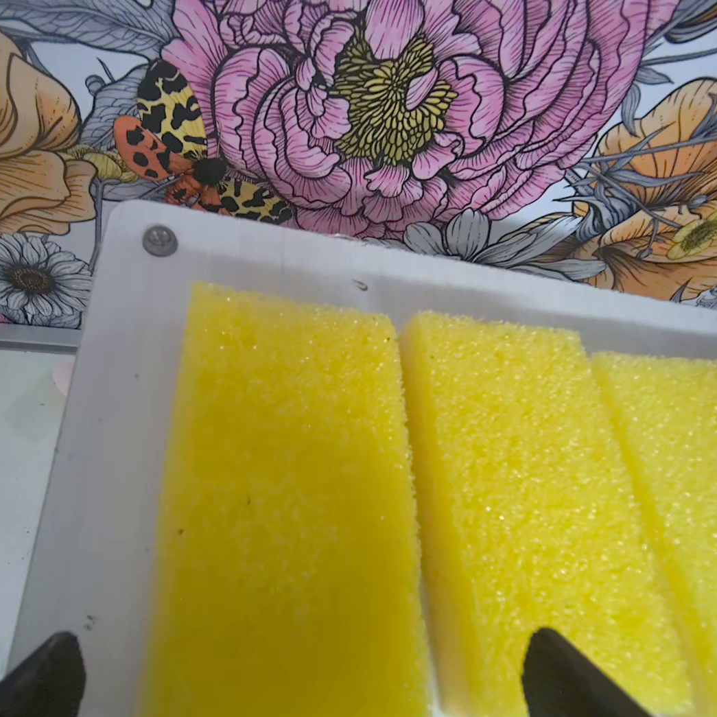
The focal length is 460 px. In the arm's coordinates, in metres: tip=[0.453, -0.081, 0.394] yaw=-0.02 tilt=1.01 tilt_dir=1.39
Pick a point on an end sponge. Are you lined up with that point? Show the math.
End sponge: pixel (284, 534)
Going straight down, the gripper lands at: (288, 666)
Offset right in the picture: about -0.003 m
Offset up in the picture: about 0.028 m
Picture right, in the arm's axes = (cos(yaw), sin(yaw)) = (cos(-0.02), sin(-0.02)) = (1.000, -0.020)
Picture up, in the arm's axes = (-sin(yaw), cos(yaw)) = (0.020, 1.000)
Move = offset right * picture right + offset up * picture up = -0.003 * (1.000, -0.020) + 0.028 * (0.020, 1.000) = (-0.002, 0.028) m
Target = tip + move = (0.453, -0.081) + (-0.002, 0.028) = (0.451, -0.053) m
Length of the move = sqrt((-0.002)^2 + 0.028^2) = 0.028 m
Lined up (within 0.02 m)? 0.028 >= 0.02, so no
